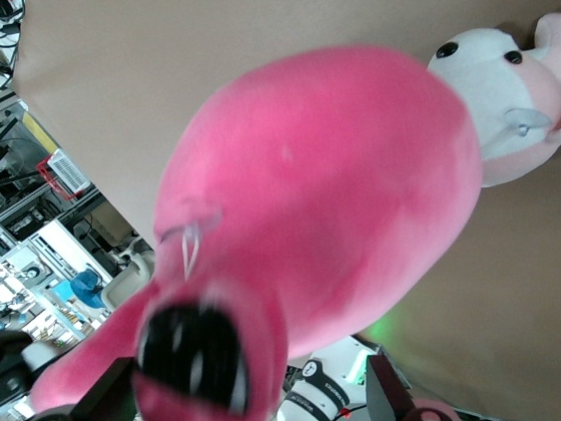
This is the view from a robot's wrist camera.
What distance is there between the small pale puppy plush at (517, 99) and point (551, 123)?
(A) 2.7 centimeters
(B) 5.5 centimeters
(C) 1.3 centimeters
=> (A)
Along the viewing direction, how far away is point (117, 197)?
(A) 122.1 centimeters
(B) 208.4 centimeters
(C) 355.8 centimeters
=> (A)
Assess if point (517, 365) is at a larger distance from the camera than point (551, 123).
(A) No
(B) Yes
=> (B)
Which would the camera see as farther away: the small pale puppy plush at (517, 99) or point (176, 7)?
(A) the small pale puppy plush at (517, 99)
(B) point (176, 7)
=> (B)
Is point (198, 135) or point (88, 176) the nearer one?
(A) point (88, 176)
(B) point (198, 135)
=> (B)
